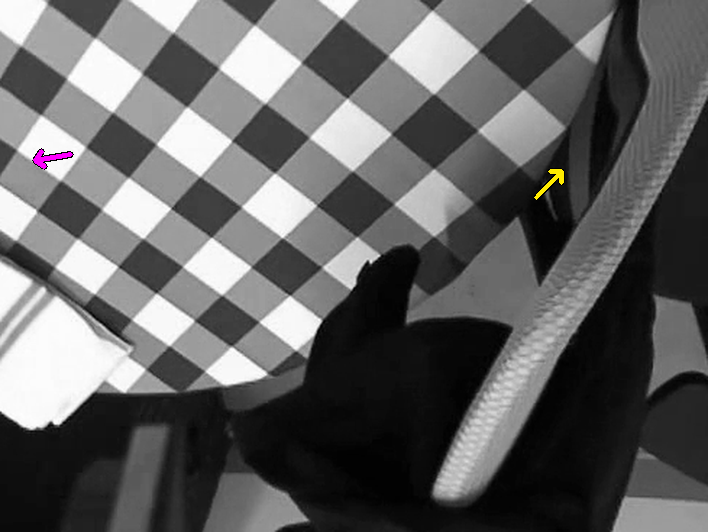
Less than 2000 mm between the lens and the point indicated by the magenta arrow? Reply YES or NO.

YES

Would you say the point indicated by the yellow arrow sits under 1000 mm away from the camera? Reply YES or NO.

YES

